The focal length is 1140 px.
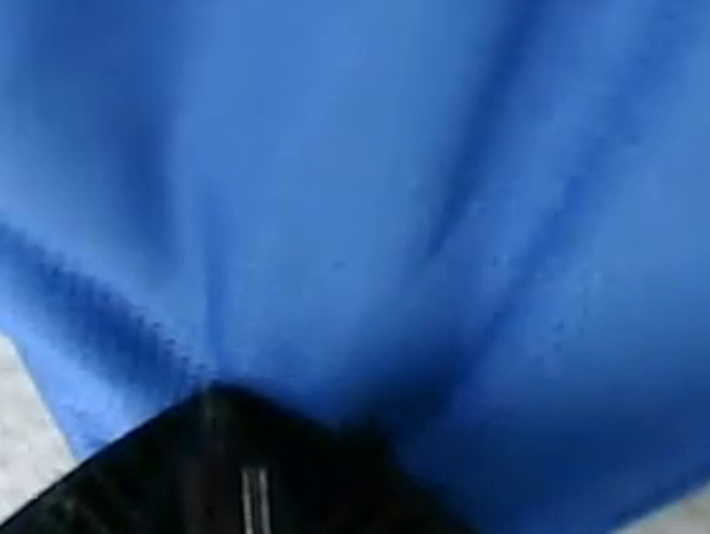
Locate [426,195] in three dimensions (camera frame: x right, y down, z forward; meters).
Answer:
(0.007, -0.007, 0.119)

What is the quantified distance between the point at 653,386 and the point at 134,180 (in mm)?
61

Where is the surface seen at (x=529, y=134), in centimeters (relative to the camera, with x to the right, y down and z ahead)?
(1.8, -1.3, 11.8)

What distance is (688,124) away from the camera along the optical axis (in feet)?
0.380

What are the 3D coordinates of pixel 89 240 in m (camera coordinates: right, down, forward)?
(-0.028, -0.003, 0.119)

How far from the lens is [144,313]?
12.4cm

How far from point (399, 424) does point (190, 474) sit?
0.027m

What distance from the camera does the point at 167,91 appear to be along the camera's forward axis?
0.374ft

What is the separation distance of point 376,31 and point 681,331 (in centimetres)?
4.7

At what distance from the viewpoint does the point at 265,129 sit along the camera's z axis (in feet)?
0.379

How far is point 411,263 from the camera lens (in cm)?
12.2

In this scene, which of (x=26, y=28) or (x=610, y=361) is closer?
(x=26, y=28)

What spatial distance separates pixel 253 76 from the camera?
0.371 ft

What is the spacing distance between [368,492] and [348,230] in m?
0.027

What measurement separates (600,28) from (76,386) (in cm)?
6.7

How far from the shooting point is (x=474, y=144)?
117mm

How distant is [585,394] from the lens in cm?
12.9

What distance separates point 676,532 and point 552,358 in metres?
0.035

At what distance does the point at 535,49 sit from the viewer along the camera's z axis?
0.114 meters
